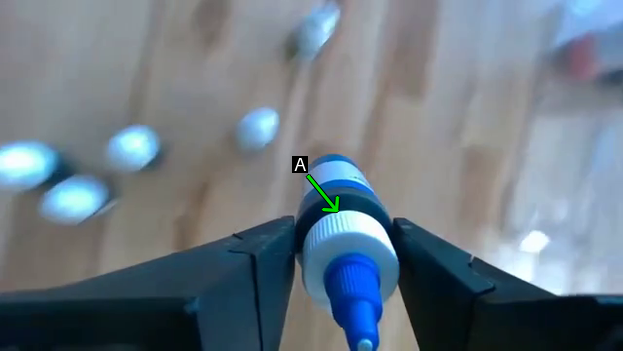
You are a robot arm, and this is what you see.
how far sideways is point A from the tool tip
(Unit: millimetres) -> left by 5
